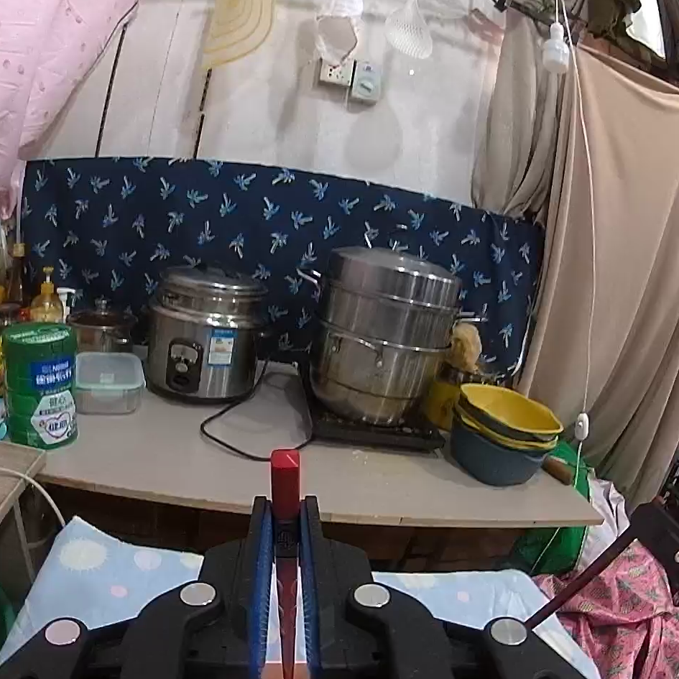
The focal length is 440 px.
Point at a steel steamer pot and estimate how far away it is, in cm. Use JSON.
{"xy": [389, 307], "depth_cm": 76.4}
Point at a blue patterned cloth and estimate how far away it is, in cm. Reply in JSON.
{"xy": [110, 223], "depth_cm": 102.6}
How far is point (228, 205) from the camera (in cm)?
101.9
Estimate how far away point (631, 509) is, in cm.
102.7
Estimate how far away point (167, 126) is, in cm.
102.2
